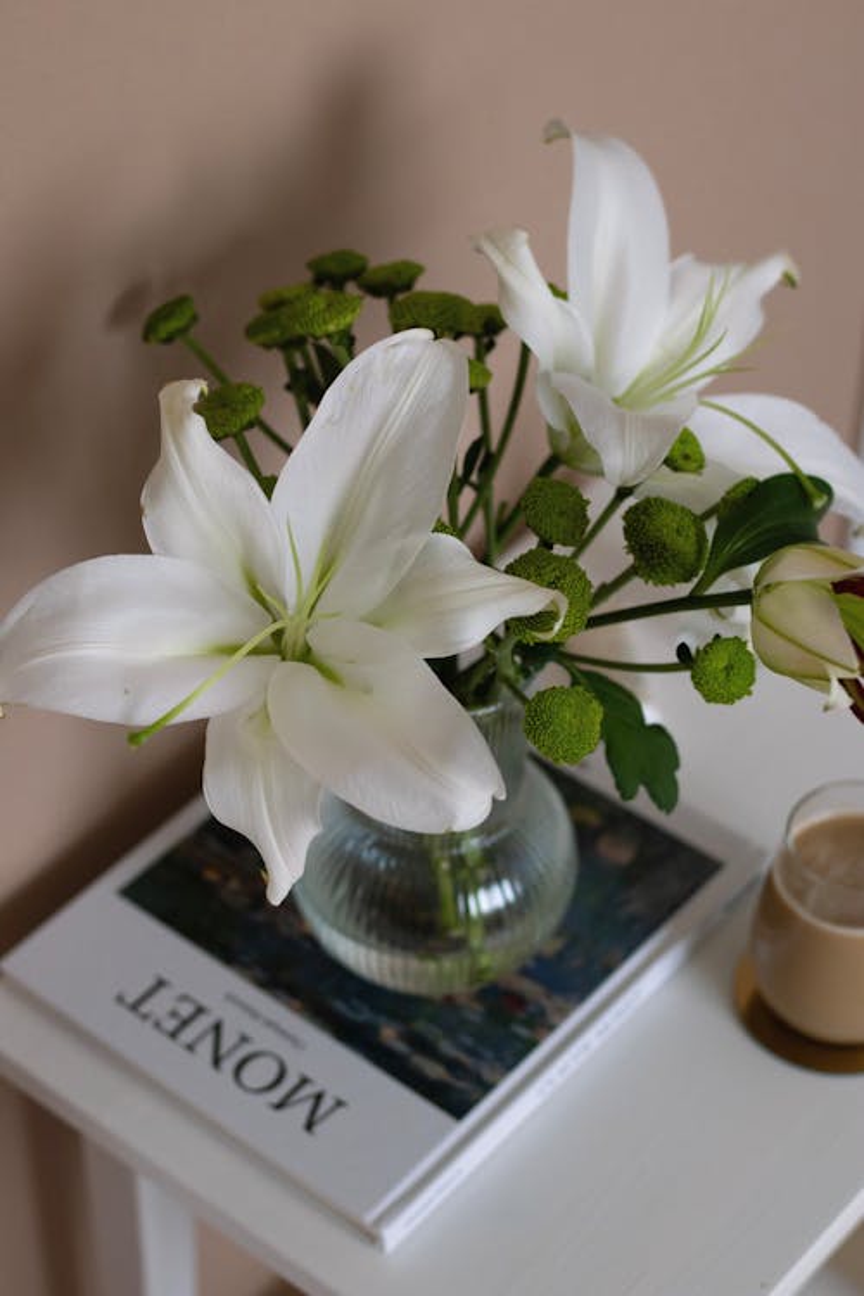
<question>How far is the ribbed glass vase @ (446, 882) from where the picture was taken?</question>
<answer>1.2 m, roughly.</answer>
<question>For this image, determine the depth of the green stem @ (488, 453).</question>
<answer>1.2 m from the camera.</answer>
<question>distance camera the lily petal @ (374, 467)</question>
<answer>The lily petal @ (374, 467) sits about 1.1 m away.</answer>
